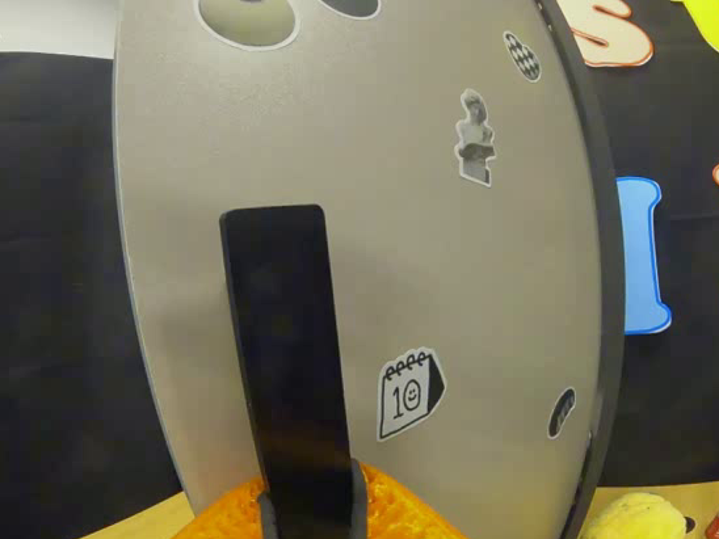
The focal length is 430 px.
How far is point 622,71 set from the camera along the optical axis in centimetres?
63.6

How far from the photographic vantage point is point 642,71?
24.06 inches

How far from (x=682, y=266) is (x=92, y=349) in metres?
1.32

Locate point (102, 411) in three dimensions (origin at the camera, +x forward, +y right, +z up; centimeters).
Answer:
(92.4, -66.8, -41.8)

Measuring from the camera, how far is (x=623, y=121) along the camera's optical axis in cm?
65.1

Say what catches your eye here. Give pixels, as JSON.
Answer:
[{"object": "calendar sticker", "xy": [411, 392]}, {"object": "yellow plush ball", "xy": [631, 535]}, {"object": "long black handle", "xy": [290, 375]}]

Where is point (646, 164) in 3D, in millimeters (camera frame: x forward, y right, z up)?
(637, 524, 228)

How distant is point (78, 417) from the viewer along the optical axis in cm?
85.2

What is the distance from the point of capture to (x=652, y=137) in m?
0.62

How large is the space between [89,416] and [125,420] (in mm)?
112

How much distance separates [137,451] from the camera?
0.97 m

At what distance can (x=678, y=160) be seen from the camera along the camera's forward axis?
598 millimetres

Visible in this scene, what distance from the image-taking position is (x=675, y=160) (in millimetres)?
603
